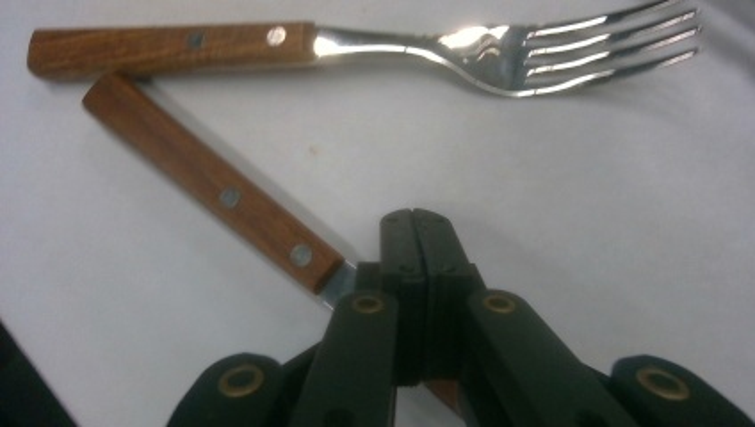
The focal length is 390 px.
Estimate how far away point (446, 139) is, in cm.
11.9
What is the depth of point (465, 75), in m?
0.120
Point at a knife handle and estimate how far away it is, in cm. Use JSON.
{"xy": [127, 111], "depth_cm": 11.9}
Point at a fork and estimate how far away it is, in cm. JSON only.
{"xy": [522, 61], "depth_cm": 12.0}
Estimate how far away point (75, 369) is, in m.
0.119
